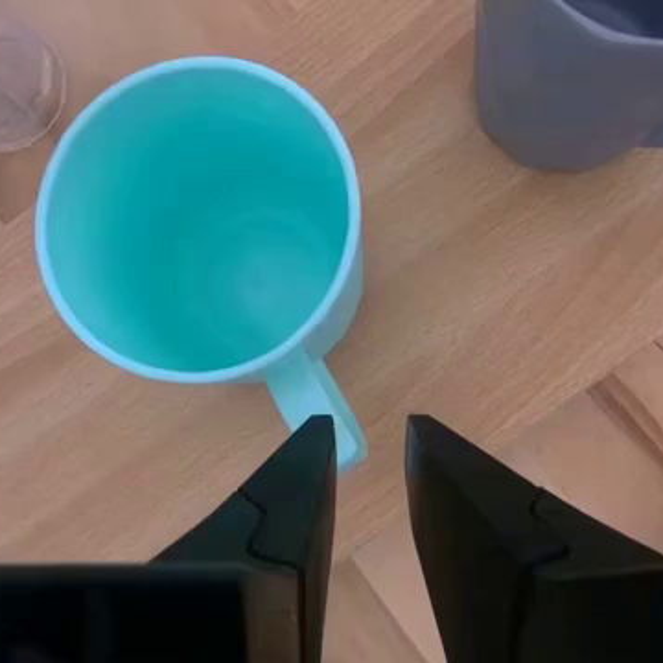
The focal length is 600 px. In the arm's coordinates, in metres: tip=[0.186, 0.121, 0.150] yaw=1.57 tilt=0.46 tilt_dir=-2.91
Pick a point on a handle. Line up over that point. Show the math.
Handle: at (302, 387)
Going straight down, the gripper lands at: (388, 412)
Offset right in the picture ≈ -0.021 m
Offset up in the picture ≈ 0.009 m
Picture right, in the arm's axes = (cos(yaw), sin(yaw)) = (cos(1.57), sin(1.57)) = (0.001, 1.000)
Picture up, in the arm's axes = (-sin(yaw), cos(yaw)) = (-1.000, 0.001)
Move = offset right × picture right + offset up × picture up = -0.021 × (0.001, 1.000) + 0.009 × (-1.000, 0.001) = (-0.009, -0.021) m
New position = tip + move = (0.186, 0.121) + (-0.009, -0.021) = (0.177, 0.100) m
Distance to move = √((-0.009)² + (-0.021)²) = 0.023 m
Lined up to begin with (within 0.02 m)? 0.023 ≥ 0.02, so no
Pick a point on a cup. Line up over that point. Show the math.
Cup: at (597, 67)
Going straight down, the gripper lands at: (388, 412)
Offset right in the picture ≈ 0.054 m
Offset up in the picture ≈ 0.089 m
Picture right, in the arm's axes = (cos(yaw), sin(yaw)) = (cos(1.57), sin(1.57)) = (0.001, 1.000)
Picture up, in the arm's axes = (-sin(yaw), cos(yaw)) = (-1.000, 0.001)
Move = offset right × picture right + offset up × picture up = 0.054 × (0.001, 1.000) + 0.089 × (-1.000, 0.001) = (-0.089, 0.054) m
New position = tip + move = (0.186, 0.121) + (-0.089, 0.054) = (0.097, 0.175) m
Distance to move = √((-0.089)² + 0.054²) = 0.104 m
Lined up to begin with (within 0.02 m)? 0.104 ≥ 0.02, so no
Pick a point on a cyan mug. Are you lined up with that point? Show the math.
Cyan mug: at (201, 251)
Going straight down, the gripper lands at: (388, 412)
Offset right in the picture ≈ -0.071 m
Offset up in the picture ≈ 0.061 m
Picture right, in the arm's axes = (cos(yaw), sin(yaw)) = (cos(1.57), sin(1.57)) = (0.001, 1.000)
Picture up, in the arm's axes = (-sin(yaw), cos(yaw)) = (-1.000, 0.001)
Move = offset right × picture right + offset up × picture up = -0.071 × (0.001, 1.000) + 0.061 × (-1.000, 0.001) = (-0.061, -0.071) m
New position = tip + move = (0.186, 0.121) + (-0.061, -0.071) = (0.125, 0.050) m
Distance to move = √((-0.061)² + (-0.071)²) = 0.094 m
Lined up (within 0.02 m)? 0.094 ≥ 0.02, so no
